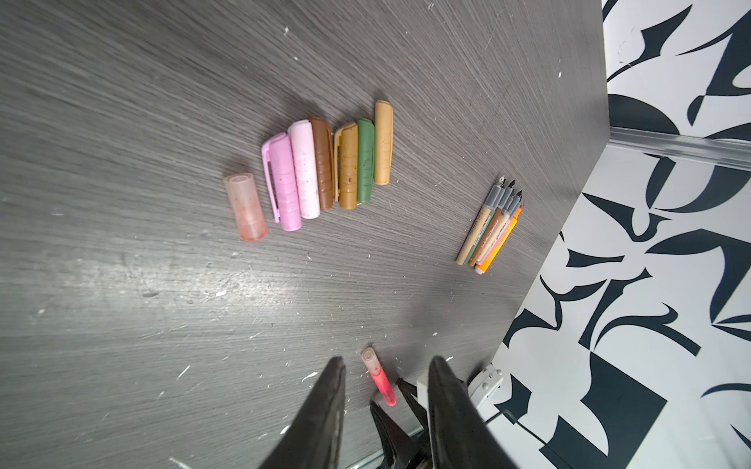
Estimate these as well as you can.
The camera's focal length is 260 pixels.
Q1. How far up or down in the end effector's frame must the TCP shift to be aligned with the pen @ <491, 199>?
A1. 42 millimeters down

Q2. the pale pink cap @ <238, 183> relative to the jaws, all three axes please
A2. 79 millimeters left, 42 millimeters up and 78 millimeters forward

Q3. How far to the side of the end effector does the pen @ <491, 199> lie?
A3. 146 millimeters right

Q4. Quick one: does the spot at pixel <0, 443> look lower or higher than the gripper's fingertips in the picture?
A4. lower

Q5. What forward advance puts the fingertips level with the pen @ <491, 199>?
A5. about 264 millimeters

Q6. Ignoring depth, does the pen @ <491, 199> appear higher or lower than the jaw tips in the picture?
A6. higher

